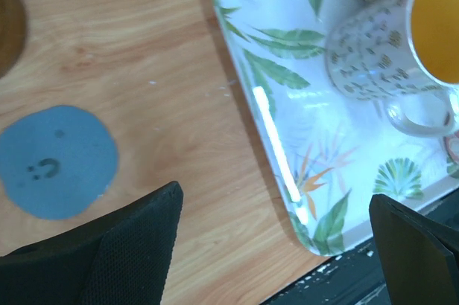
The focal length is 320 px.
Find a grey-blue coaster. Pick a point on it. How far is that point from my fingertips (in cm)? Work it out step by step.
Where the fingertips would meet: pixel (276, 198), depth ≈ 14.9 cm
Grey-blue coaster: pixel (55, 152), depth ≈ 25.2 cm
Forward = object depth − fingertip depth = 25.2 − 14.9 = 10.3 cm
Right of the fingertips ≈ -17.5 cm
Down from the fingertips ≈ -2.3 cm
Straight-line distance = √(forward² + right² + down²) = √(10.3² + (-17.5)² + (-2.3)²) = 20.4 cm
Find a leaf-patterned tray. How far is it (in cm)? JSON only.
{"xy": [343, 158], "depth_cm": 34.4}
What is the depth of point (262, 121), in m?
0.305
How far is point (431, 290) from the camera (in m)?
0.090
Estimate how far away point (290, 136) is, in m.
0.321
